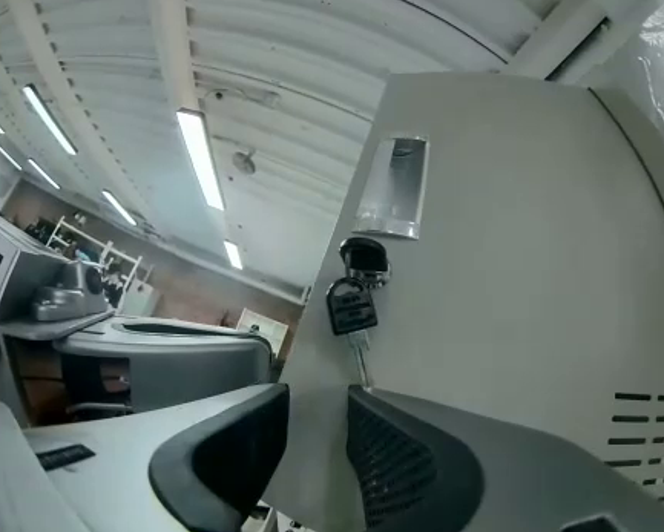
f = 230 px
How far does the spot at pixel <285, 278> lie from the point of view of this shot in meters? Digits only. 4.91
Find how much deeper the spot at pixel <256, 236> is than the spot at pixel <213, 121> in this image. I need it in meters. Digits only. 1.84
Is the gap between the camera and the spot at pixel <264, 103> smaller than 3 metres? (yes/no) yes
At what distance from the camera does the spot at pixel <273, 244> appear in meters? Digits only. 3.52
From where this photo was taken, how far away is the spot at pixel <206, 433> in meters? Digits only. 0.05
Can you measure the spot at pixel <213, 121> to the spot at pixel <273, 244> in meters? Digits only. 2.10
Does the spot at pixel <117, 201> lie beyond 2 metres of the camera? (yes/no) yes
